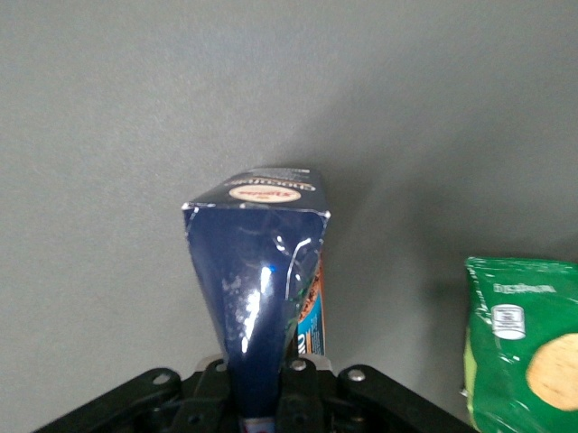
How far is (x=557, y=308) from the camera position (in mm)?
178

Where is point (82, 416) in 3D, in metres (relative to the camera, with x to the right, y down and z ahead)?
(-0.056, 0.052, 0.093)

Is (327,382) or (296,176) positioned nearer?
(327,382)

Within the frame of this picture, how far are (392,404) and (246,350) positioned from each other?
1.70 inches

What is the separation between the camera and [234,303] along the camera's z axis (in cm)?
10.1

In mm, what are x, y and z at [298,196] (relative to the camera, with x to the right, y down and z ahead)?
(2, -8, 118)

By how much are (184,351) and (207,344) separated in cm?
1.7

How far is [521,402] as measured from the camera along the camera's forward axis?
180mm

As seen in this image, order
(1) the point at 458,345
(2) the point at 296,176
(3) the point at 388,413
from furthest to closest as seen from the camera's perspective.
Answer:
1. (1) the point at 458,345
2. (2) the point at 296,176
3. (3) the point at 388,413

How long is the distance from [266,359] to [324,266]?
0.135m

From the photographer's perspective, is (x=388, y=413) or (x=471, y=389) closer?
(x=388, y=413)

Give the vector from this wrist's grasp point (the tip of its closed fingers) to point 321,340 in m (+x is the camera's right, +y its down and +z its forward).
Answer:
(0.028, 0.013, 0.029)

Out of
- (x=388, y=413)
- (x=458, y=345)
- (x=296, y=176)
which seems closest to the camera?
(x=388, y=413)

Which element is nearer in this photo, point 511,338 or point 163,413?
point 163,413

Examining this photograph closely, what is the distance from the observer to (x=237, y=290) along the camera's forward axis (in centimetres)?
10.1

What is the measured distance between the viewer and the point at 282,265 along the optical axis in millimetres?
100

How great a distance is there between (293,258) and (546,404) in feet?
0.554

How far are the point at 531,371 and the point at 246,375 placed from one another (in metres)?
0.157

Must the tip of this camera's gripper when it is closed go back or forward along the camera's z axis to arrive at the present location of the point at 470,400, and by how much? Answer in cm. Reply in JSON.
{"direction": "forward", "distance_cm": 4.1}

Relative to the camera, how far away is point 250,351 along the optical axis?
103 mm

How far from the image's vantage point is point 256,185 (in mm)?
134

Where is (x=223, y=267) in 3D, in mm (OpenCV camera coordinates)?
(-20, 13, 101)

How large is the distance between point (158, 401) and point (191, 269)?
0.140 m

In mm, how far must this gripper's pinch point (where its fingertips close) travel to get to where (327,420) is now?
64

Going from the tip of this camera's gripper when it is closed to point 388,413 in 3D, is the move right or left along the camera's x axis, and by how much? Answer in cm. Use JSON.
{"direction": "right", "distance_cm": 3.8}

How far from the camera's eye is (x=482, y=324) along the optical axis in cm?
19.3

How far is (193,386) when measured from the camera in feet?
0.369
